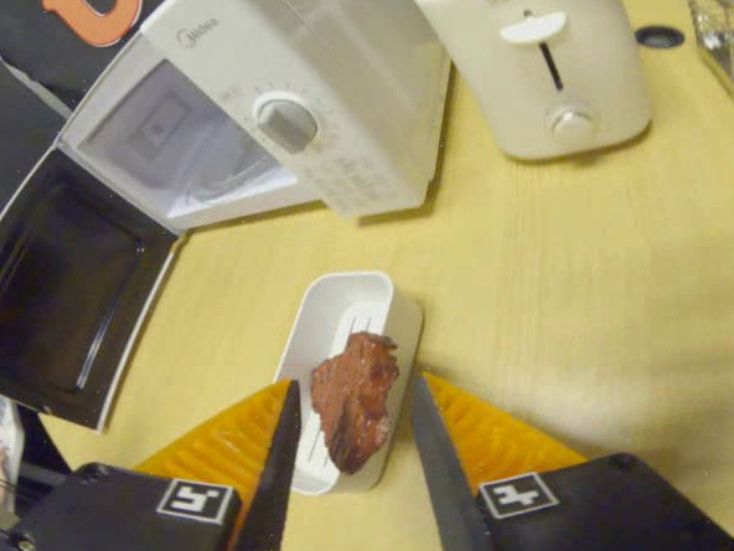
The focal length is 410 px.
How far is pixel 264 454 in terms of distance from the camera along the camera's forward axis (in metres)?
0.098

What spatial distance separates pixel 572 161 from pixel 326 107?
18.6 centimetres

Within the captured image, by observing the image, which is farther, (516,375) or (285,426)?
(516,375)

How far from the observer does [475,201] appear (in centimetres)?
29.5

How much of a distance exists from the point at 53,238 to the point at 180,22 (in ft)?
1.253

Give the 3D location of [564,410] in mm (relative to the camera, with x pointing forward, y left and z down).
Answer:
(185, -106, 85)

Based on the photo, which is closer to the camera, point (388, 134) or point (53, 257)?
point (388, 134)

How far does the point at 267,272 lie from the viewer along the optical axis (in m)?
0.392

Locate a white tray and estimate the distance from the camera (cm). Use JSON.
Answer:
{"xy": [346, 317], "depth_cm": 28.5}

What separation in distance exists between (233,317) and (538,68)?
36.1cm

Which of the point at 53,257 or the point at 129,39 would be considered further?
the point at 129,39

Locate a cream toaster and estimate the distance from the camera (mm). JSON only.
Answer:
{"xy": [532, 37], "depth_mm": 171}

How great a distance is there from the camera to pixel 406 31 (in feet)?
0.990

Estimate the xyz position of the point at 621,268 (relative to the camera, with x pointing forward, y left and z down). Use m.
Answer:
(0.204, -0.153, 0.001)

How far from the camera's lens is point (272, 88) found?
0.215 meters

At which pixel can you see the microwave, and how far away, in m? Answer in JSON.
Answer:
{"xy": [284, 81], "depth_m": 0.209}

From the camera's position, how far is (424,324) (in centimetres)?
26.4

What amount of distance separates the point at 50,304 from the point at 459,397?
496 mm

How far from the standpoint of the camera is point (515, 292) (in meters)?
0.240

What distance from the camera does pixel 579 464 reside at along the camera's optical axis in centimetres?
7.8
